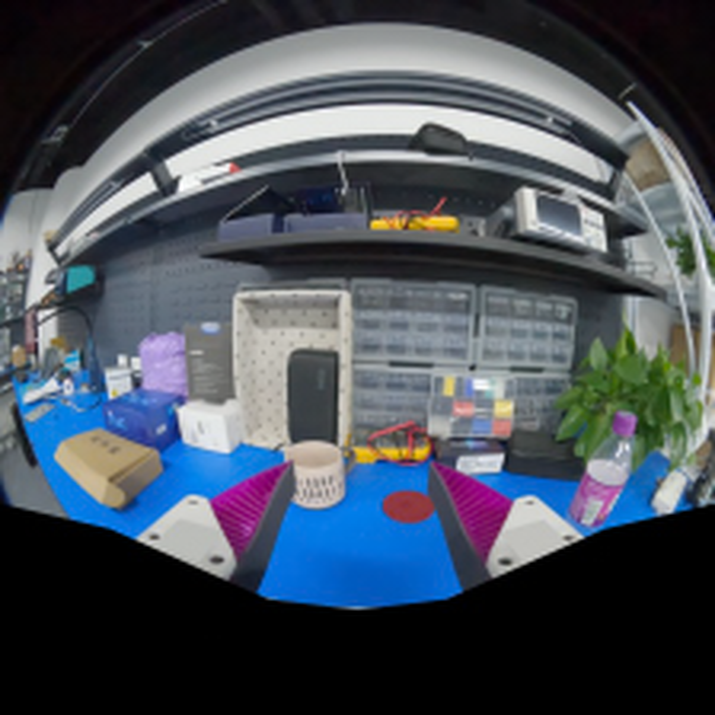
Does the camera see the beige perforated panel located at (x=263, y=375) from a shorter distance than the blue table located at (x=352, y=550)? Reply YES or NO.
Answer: NO
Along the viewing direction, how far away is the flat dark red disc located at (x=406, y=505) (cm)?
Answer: 41.4 centimetres
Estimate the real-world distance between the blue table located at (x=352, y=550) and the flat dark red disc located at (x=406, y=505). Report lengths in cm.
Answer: 13.3 centimetres
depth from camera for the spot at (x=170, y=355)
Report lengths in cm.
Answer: 62.8 centimetres
